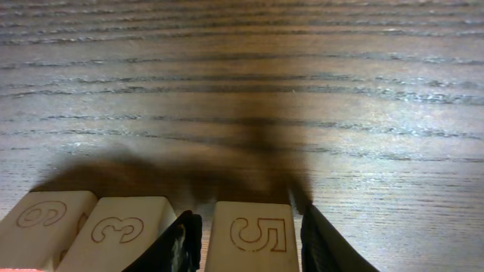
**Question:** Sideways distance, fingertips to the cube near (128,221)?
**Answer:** Roughly 39 millimetres to the left for the cube near (128,221).

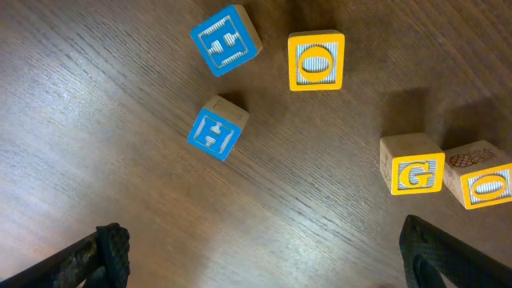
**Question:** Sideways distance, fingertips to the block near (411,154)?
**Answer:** Roughly 98 millimetres to the right for the block near (411,154).

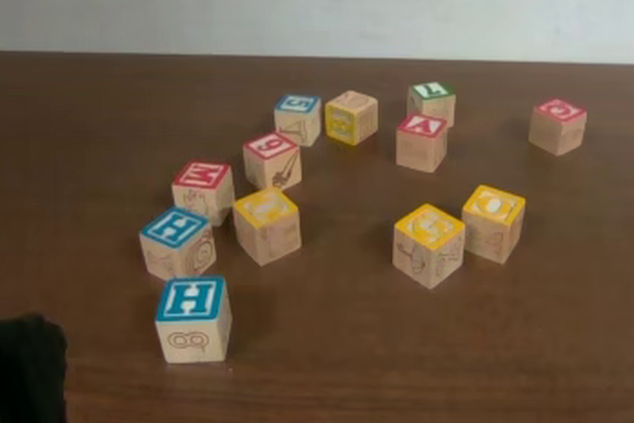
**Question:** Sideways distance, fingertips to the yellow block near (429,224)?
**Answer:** Roughly 42 millimetres to the right for the yellow block near (429,224).

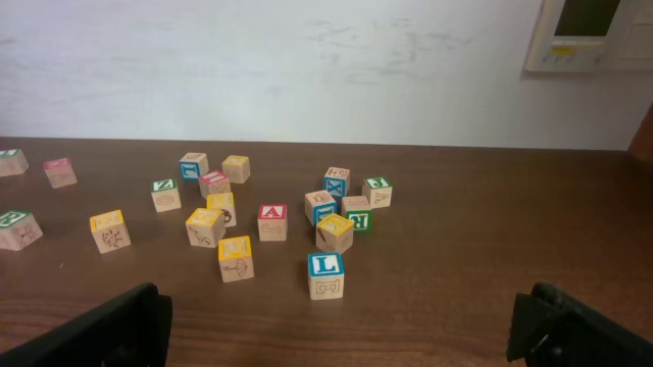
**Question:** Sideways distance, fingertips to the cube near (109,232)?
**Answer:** Roughly 233 millimetres to the left for the cube near (109,232).

